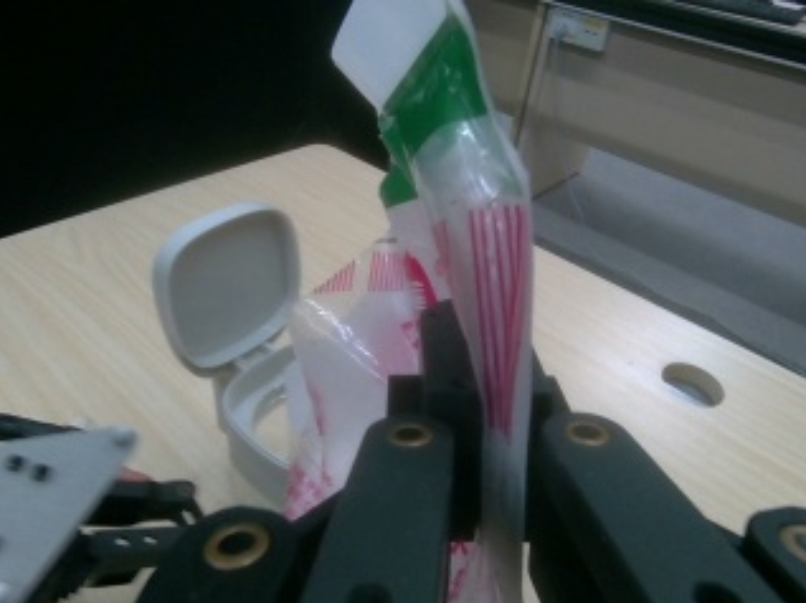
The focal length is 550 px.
Edge to edge, the lid located at (224, 272) spans 7.6 cm.
